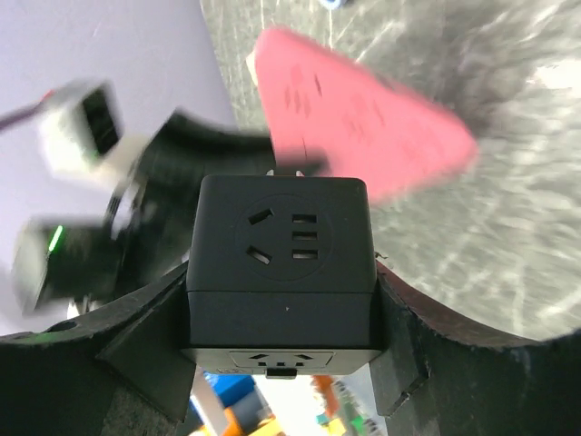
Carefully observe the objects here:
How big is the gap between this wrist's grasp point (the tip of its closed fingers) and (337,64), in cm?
13.8

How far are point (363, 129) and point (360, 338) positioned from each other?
0.556ft

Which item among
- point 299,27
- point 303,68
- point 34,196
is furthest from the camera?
point 34,196

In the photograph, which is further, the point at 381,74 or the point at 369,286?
the point at 381,74

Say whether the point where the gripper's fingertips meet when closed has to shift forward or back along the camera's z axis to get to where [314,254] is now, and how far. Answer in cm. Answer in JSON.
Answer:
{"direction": "back", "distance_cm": 3.8}

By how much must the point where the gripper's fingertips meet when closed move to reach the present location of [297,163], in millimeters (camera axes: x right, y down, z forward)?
(5, -56, 103)

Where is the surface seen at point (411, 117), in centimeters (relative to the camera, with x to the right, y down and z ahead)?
(7.4, -6.4, 23.0)

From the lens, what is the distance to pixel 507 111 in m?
0.223

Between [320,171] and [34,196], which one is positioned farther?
[34,196]

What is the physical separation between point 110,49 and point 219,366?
2.131 feet

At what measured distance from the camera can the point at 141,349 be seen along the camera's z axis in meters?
0.083

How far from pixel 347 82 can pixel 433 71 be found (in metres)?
0.076

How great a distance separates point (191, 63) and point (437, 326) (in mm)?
706

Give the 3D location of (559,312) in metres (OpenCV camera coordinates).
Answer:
(0.190, 0.070, 0.255)

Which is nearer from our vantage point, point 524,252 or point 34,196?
point 524,252

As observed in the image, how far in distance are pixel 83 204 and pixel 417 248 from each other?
0.612m

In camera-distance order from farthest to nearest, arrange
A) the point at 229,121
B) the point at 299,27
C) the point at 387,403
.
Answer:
1. the point at 229,121
2. the point at 299,27
3. the point at 387,403

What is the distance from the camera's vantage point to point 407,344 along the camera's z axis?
80 millimetres

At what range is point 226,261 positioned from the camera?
0.107 m

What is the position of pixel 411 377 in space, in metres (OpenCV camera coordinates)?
(0.025, 0.035, 0.076)

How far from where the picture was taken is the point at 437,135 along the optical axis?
0.229 m

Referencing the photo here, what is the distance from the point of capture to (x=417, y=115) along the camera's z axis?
9.01 inches

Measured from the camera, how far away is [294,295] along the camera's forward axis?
10.3 cm

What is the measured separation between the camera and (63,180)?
0.639 m

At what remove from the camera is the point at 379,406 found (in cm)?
10.9

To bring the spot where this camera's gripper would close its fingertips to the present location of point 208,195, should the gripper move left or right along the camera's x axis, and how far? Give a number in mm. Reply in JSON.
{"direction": "left", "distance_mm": 24}

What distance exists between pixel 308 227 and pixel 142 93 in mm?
648
